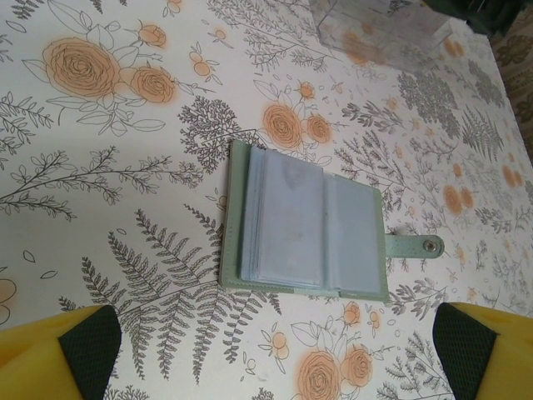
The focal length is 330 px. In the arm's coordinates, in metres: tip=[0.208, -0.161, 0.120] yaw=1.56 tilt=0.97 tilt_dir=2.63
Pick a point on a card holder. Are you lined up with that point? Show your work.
Card holder: pixel (308, 220)
Going straight down, the gripper lands at: (162, 322)
Error right in the picture: about 0.099 m
Error up in the picture: about 0.071 m
Picture right, in the arm's axes = (cos(yaw), sin(yaw)) = (cos(1.56), sin(1.56)) = (0.011, 1.000)
Picture up, in the arm's axes = (-sin(yaw), cos(yaw)) = (-1.000, 0.011)
Move = error right * picture right + error up * picture up = 0.099 * (0.011, 1.000) + 0.071 * (-1.000, 0.011) = (-0.070, 0.100) m
New position = tip + move = (0.208, -0.161) + (-0.070, 0.100) = (0.138, -0.061) m
Length of the move = sqrt((-0.070)^2 + 0.100^2) = 0.122 m
Lined up (within 0.02 m)? 0.122 >= 0.02, so no
